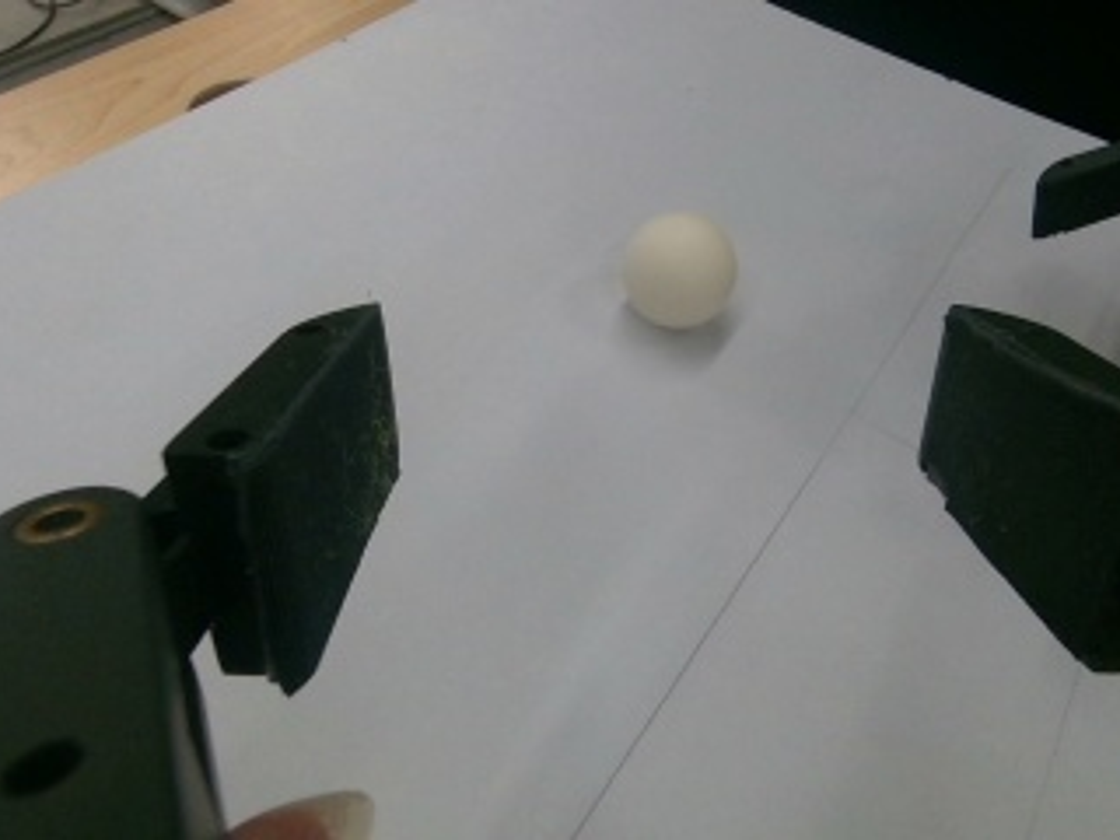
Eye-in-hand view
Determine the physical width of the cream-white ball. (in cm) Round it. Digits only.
4
